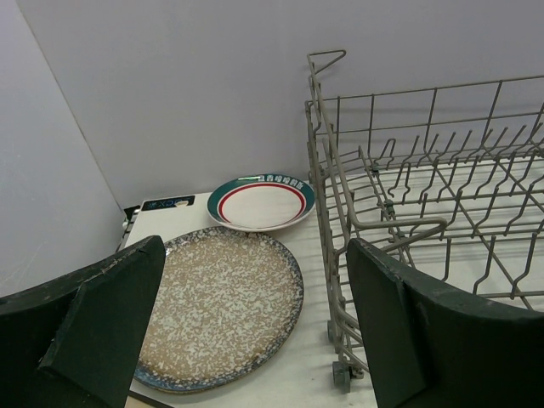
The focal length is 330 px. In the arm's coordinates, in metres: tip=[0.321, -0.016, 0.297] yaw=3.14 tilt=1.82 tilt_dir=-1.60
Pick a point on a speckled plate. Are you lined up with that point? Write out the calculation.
Speckled plate: at (227, 308)
Spot straight below the gripper: below the picture
Gap right in the picture ≈ -0.079 m
Gap up in the picture ≈ 0.180 m
Picture right, in the arm's axes = (cos(yaw), sin(yaw)) = (cos(3.14), sin(3.14)) = (-1.000, 0.002)
Picture up, in the arm's axes = (-sin(yaw), cos(yaw)) = (-0.002, -1.000)
Move = gap right × picture right + gap up × picture up = -0.079 × (-1.000, 0.002) + 0.180 × (-0.002, -1.000) = (0.079, -0.180) m
Goal = tip + move = (0.321, -0.016) + (0.079, -0.180) = (0.400, -0.196) m
Length of the move = √(0.079² + (-0.180)²) = 0.197 m
Lined up (within 0.02 m)? 0.197 ≥ 0.02, so no
